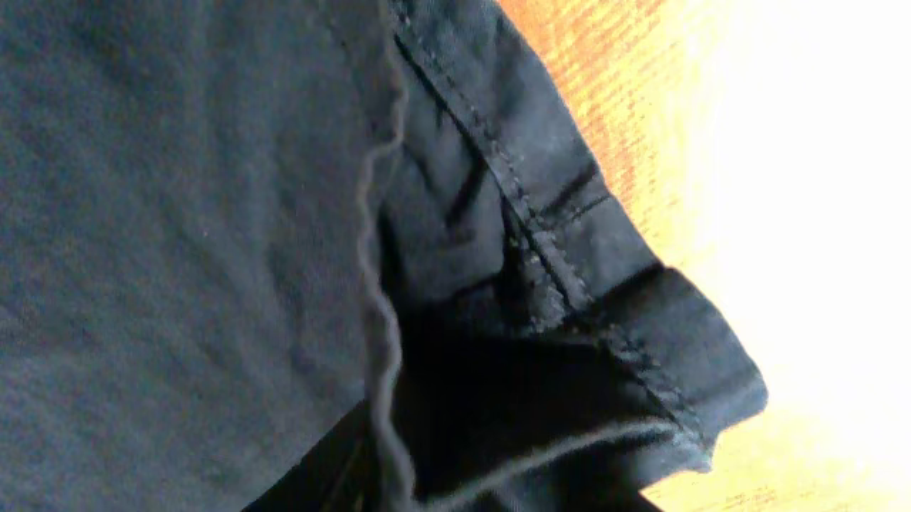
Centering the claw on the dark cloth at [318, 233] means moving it 1.0 inches left and 1.5 inches up.
